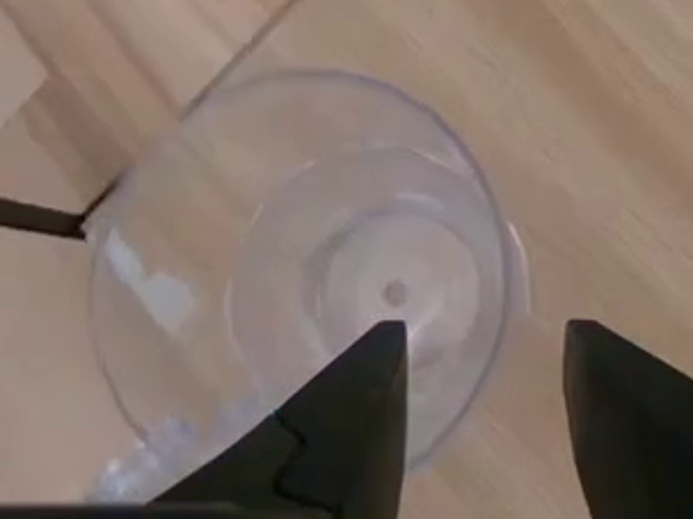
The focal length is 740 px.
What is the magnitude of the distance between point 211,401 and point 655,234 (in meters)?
0.131

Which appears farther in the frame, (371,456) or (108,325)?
(108,325)

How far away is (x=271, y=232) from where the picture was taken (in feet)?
0.709

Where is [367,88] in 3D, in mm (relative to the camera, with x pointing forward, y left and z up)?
(210, -6, 49)

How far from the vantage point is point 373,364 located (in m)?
0.090

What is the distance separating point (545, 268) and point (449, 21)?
0.244 ft

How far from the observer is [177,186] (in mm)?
227

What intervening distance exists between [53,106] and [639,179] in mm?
228

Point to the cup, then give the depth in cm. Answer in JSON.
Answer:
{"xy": [394, 264], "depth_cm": 20.3}

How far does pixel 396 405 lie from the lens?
8.5cm

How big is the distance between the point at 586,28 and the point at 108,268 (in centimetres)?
15.6

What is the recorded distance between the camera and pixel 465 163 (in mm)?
199

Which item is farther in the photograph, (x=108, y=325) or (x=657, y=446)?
(x=108, y=325)

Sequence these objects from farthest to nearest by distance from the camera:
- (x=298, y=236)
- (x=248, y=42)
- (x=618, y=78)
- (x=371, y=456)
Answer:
(x=248, y=42)
(x=298, y=236)
(x=618, y=78)
(x=371, y=456)

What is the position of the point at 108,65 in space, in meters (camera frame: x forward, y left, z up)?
(0.296, 0.091, 0.076)

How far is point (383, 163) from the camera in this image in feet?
0.679

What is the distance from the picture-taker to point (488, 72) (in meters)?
0.199

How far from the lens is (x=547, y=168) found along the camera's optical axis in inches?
7.56
